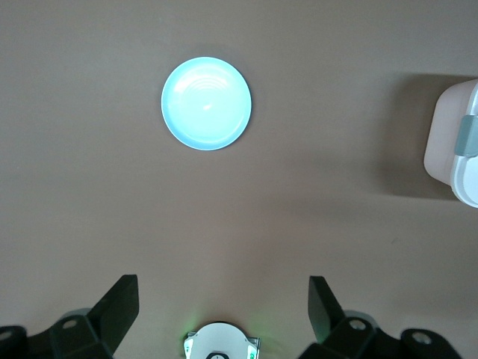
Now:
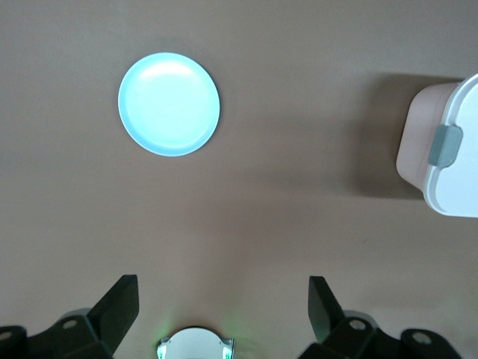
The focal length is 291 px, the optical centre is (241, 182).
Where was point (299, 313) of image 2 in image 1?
hidden
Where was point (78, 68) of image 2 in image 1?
[128, 72]
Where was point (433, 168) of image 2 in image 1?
[460, 158]
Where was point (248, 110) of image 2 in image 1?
[277, 108]
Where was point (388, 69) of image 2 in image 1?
[413, 70]
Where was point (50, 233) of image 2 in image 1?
[94, 221]
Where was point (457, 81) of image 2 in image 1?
out of view
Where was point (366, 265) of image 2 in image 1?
[395, 267]
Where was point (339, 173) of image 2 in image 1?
[365, 170]
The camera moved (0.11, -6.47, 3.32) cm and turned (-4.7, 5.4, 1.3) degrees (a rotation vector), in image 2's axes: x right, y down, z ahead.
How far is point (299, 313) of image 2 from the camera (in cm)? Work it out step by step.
Match in image 1: hidden, so can't triangulate
Depth by eye ≈ 73.3 cm
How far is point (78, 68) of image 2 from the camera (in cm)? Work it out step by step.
Match in image 1: (128, 72)
Lens distortion: small
Corrected for the turn = (128, 72) rotated by (4.7, -5.4, -1.3) degrees = (87, 41)
Disparity in y = 41 − 68 = -27 px
Pixels from centre = 41 − 182 = -141 px
Depth = (focal length × move down − pixels from centre × move ahead) ÷ disparity = (291 × (-6.47) − (-141) × 3.32) ÷ (-27) = (-1882.77 − (-468.12)) ÷ (-27) = -1414.65 ÷ (-27) = 52.4 cm
